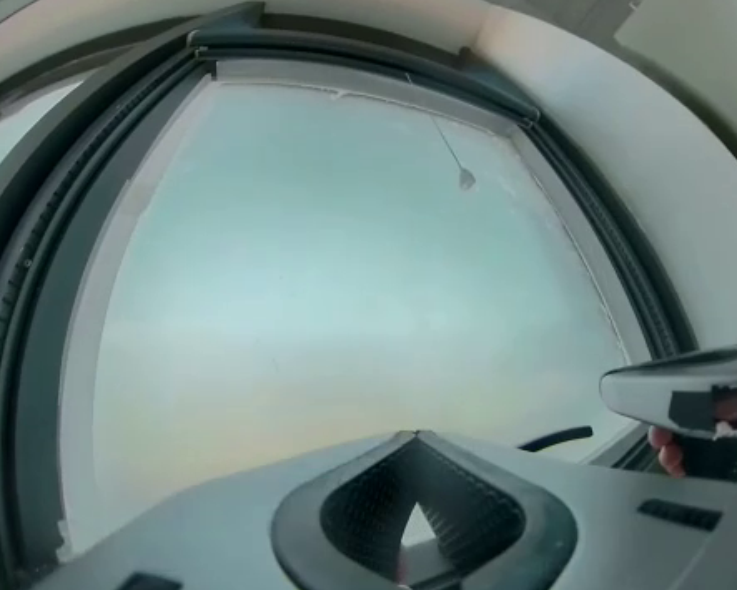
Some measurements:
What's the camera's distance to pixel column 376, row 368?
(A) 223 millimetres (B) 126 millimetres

(A) 223 millimetres

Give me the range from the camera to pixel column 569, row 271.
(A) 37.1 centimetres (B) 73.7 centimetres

(A) 37.1 centimetres

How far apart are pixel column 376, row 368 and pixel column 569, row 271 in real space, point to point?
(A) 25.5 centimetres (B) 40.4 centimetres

(B) 40.4 centimetres

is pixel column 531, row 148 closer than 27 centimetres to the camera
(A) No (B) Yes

(A) No

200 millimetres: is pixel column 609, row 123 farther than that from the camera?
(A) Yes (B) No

(A) Yes

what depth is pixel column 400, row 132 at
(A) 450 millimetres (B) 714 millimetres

(A) 450 millimetres

